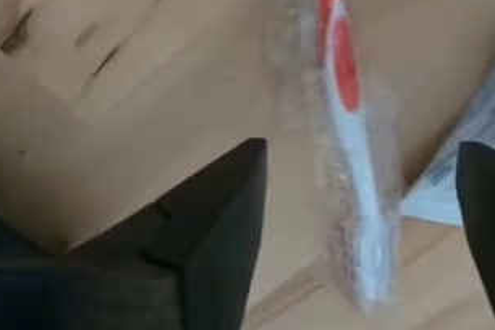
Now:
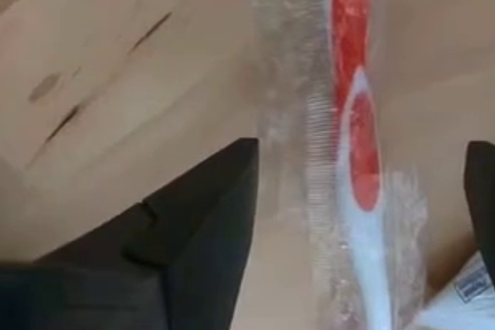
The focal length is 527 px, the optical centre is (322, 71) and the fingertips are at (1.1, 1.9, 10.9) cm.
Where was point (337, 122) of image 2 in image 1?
[323, 37]
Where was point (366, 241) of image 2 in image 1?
[353, 136]
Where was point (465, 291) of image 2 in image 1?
[433, 175]
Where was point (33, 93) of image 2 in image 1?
[78, 39]
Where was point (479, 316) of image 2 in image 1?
[450, 200]
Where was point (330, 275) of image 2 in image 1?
[327, 169]
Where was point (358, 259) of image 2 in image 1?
[348, 151]
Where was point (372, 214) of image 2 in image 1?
[357, 114]
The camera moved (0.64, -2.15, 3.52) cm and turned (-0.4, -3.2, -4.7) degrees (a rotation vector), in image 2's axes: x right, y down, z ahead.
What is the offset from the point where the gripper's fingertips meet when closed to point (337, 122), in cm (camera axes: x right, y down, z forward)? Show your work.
In image 1: (323, 37)
Lens distortion: small
With the camera's turn undone = (323, 37) rotated by (0.4, 3.2, 4.7) degrees = (355, 35)
Parallax in y = 35 - 122 = -87 px
Pixels from centre = 35 - 71 = -36 px
Depth = (focal length × move down - pixels from centre × move ahead) / parallax = (527 × (-2.15) - (-36) × 3.52) / (-87) = (-1133.05 - (-126.72)) / (-87) = -1006.33 / (-87) = 11.6 cm
Right of the camera = (x - centre x) × depth / focal length = (337 - 322) × 11.6 / 527 = 0.3 cm
Down from the camera = (y - centre y) × depth / focal length = (122 - 71) × 11.6 / 527 = 1.1 cm
Offset = (right, down, depth) - fingertips = (0.3, 1.1, 11.6) - (1.1, 1.9, 10.9) = (-0.8, -0.8, 0.7) cm
Would the fingertips close on that exact spot? maybe
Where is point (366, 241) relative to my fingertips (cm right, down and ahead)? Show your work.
In image 1: (353, 136)
Lens distortion: small
With the camera's turn undone = (353, 136) rotated by (0.4, 3.2, 4.7) degrees = (377, 136)
Parallax in y = 136 - 241 = -105 px
Pixels from centre = 136 - 71 = 65 px
Depth = (focal length × move down - pixels from centre × move ahead) / parallax = (527 × (-2.15) - 65 × 3.52) / (-105) = (-1133.05 - 228.8) / (-105) = -1361.85 / (-105) = 13.0 cm
Right of the camera = (x - centre x) × depth / focal length = (366 - 322) × 13.0 / 527 = 1.1 cm
Down from the camera = (y - centre y) × depth / focal length = (241 - 71) × 13.0 / 527 = 4.2 cm
Offset = (right, down, depth) - fingertips = (1.1, 4.2, 13.0) - (1.1, 1.9, 10.9) = (0.0, 2.3, 2.1) cm
Would the fingertips close on that exact spot? no
